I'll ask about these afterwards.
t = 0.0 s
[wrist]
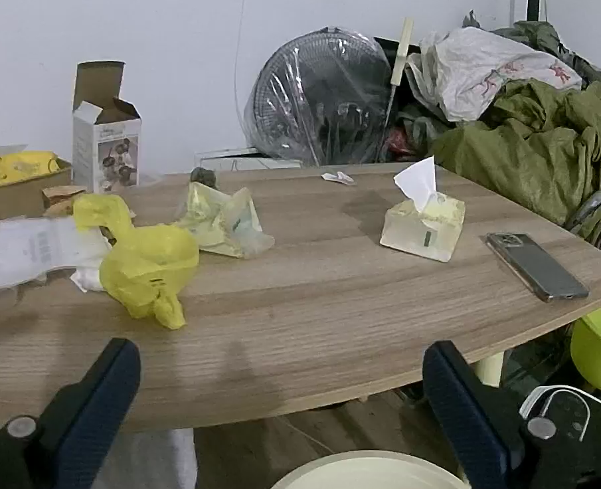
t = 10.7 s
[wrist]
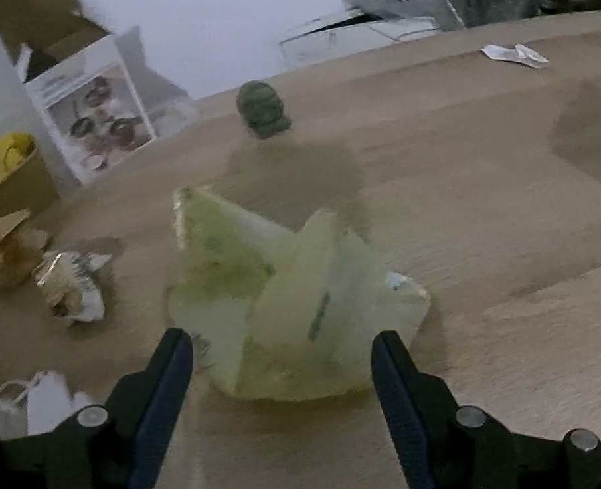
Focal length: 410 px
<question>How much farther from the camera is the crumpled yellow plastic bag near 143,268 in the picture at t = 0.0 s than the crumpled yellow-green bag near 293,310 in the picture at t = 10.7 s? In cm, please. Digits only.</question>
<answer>18.7</answer>
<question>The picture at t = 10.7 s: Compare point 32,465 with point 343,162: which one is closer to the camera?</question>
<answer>point 32,465</answer>
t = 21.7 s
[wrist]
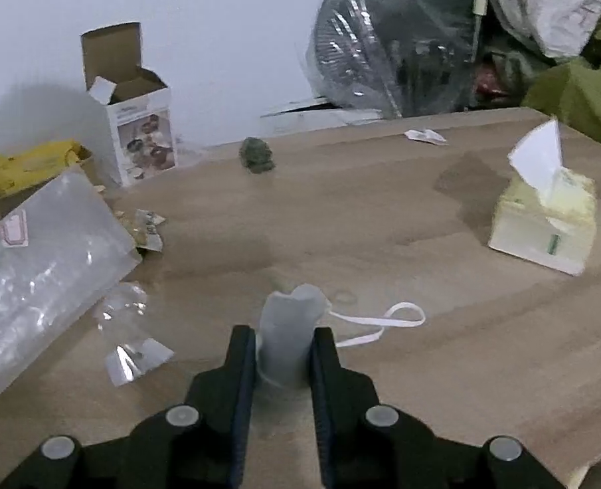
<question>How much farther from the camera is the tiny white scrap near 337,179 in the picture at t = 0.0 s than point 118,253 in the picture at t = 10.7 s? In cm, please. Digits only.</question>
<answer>49.6</answer>
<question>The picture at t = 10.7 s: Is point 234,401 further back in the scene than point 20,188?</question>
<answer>No</answer>
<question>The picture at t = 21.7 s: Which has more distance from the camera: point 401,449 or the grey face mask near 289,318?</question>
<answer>grey face mask near 289,318</answer>
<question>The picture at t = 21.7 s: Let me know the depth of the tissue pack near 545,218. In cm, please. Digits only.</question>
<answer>30.5</answer>
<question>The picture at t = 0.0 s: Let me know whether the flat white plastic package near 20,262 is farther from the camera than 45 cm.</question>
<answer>No</answer>
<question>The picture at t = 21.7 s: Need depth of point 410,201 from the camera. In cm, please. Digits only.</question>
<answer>44.7</answer>
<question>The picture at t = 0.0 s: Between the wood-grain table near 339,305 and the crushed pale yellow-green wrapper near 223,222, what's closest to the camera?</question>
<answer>wood-grain table</answer>
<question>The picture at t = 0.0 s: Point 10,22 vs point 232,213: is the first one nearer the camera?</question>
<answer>No</answer>
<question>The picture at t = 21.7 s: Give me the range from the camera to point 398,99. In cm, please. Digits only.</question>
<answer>82.1</answer>
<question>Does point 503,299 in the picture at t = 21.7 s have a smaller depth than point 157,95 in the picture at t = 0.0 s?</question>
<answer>Yes</answer>
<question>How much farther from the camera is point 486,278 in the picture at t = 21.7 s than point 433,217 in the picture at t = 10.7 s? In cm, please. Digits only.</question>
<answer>9.7</answer>
